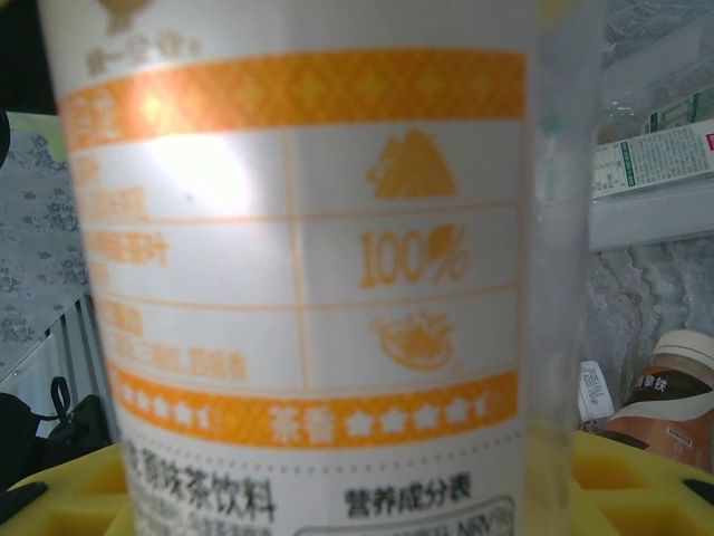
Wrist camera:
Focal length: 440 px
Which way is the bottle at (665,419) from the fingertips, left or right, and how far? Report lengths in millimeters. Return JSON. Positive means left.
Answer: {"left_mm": -146}
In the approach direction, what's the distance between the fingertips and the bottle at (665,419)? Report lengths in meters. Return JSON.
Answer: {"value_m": 0.086}
